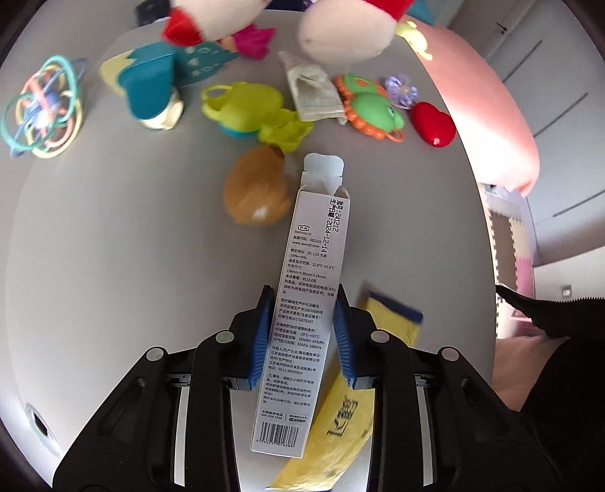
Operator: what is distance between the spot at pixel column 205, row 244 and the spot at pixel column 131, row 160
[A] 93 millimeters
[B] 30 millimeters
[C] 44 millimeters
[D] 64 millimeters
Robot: [A]
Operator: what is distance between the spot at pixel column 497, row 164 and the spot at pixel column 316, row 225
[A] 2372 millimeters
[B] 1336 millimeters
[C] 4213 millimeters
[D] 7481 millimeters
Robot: [B]
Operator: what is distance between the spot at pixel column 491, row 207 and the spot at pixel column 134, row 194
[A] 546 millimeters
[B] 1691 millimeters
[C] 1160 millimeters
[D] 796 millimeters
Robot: [B]
